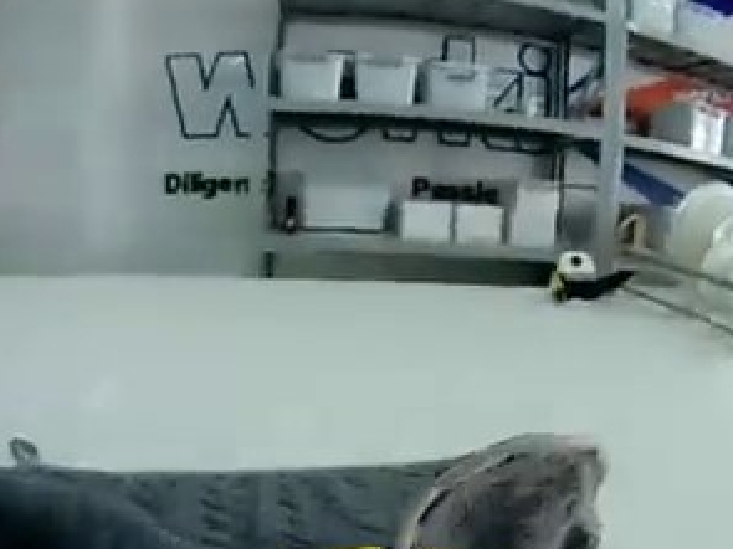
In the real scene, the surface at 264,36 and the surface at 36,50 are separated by 1.24 m, point to point.
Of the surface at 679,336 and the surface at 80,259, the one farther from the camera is the surface at 80,259.
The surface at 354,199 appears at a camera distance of 2.38 m.
